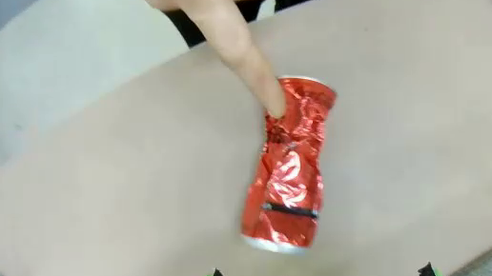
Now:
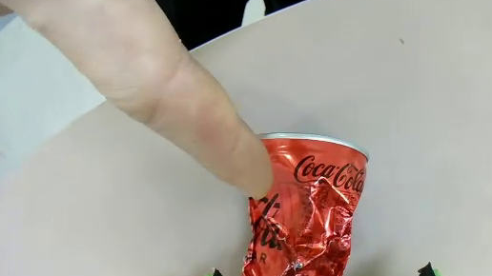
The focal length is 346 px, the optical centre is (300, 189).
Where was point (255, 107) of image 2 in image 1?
[272, 67]
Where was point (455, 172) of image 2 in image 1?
[401, 114]
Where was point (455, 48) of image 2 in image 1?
[406, 35]
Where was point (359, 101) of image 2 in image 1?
[338, 66]
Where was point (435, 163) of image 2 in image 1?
[387, 107]
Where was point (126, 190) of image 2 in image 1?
[187, 114]
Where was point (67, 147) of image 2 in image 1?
[144, 87]
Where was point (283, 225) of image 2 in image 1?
[285, 126]
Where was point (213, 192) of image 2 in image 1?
[244, 117]
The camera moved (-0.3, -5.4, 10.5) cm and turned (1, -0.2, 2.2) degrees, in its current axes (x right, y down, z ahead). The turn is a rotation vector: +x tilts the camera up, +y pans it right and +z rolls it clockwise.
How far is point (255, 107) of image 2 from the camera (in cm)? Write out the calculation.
Match in image 1: (272, 67)
Lens distortion: too large to triangulate
Estimated depth ≈ 17.7 cm
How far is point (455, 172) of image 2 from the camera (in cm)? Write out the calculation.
Match in image 1: (401, 114)
Lens distortion: too large to triangulate
Estimated depth ≈ 18.6 cm
